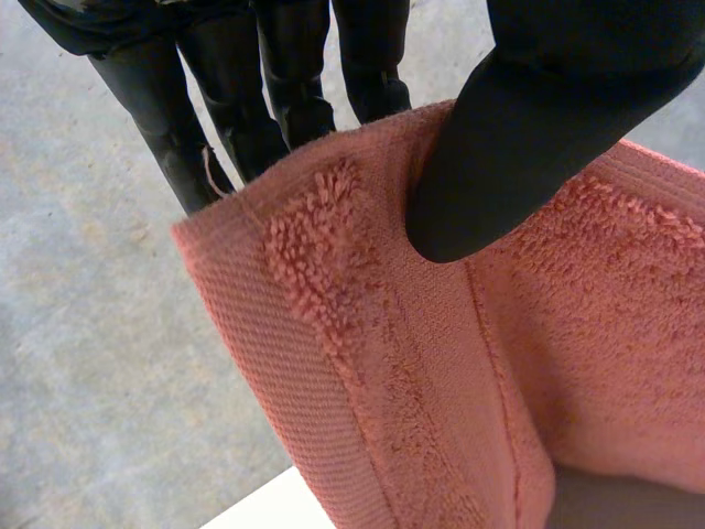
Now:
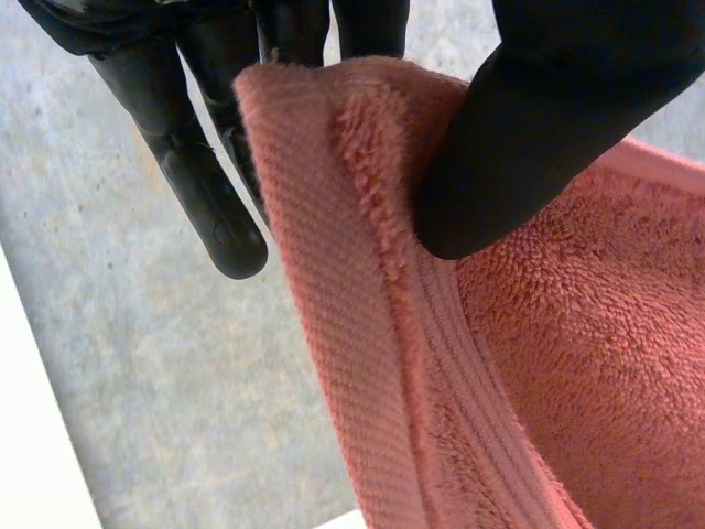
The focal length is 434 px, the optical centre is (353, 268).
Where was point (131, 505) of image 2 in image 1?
[41, 513]
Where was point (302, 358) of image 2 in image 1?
[209, 329]
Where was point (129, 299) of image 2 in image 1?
[0, 294]
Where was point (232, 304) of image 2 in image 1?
[124, 284]
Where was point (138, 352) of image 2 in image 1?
[21, 350]
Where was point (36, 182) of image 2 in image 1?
out of view
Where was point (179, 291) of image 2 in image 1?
[59, 278]
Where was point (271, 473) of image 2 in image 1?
[193, 450]
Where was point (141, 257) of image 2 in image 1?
[7, 247]
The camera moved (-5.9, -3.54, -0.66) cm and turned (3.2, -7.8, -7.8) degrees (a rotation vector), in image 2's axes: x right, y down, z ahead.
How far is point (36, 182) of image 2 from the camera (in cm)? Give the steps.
In image 1: out of view, so can't triangulate
Estimated depth ~ 61.5 cm
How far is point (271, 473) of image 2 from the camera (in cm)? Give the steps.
In image 1: (193, 450)
Lens distortion: small
With the camera's turn undone = (193, 450) rotated by (-3.2, 7.8, 7.8) degrees = (230, 451)
Parallax in x = 230 - 271 = -41 px
Pixels from centre = 230 - 353 = -123 px
Depth = (focal length * move right - pixels from centre * move ahead) / parallax = (434 * (-5.9) - (-123) * (-0.66)) / (-41) = (-2560.6 - 81.18) / (-41) = -2641.78 / (-41) = 64.4 cm
